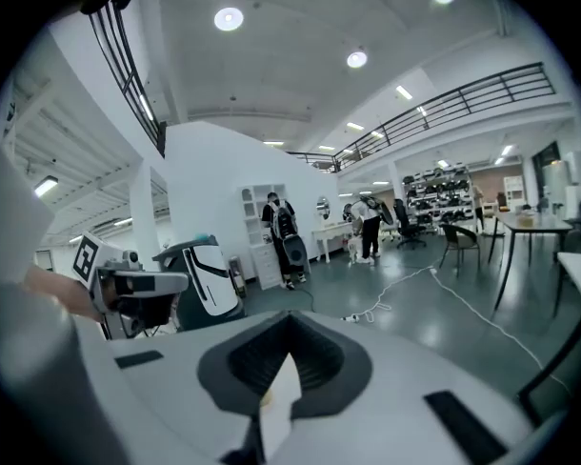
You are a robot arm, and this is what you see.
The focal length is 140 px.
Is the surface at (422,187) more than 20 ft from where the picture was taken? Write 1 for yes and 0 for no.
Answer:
0
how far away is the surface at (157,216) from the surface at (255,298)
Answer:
14.8 ft.
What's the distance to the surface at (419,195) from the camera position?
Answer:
10.5 ft.
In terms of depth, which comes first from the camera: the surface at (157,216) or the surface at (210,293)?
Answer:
The surface at (210,293).
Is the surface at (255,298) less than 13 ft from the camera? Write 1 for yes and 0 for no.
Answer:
1
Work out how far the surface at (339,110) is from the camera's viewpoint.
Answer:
14.8 ft.
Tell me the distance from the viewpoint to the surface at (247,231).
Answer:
8.4 ft.
